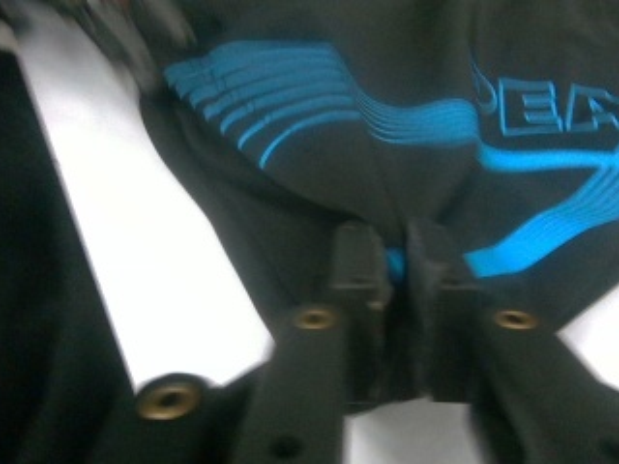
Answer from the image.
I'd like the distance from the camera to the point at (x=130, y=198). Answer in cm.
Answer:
approximately 21.9 cm
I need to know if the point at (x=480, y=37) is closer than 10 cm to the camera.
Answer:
no
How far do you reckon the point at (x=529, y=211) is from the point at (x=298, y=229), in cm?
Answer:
approximately 9.9 cm
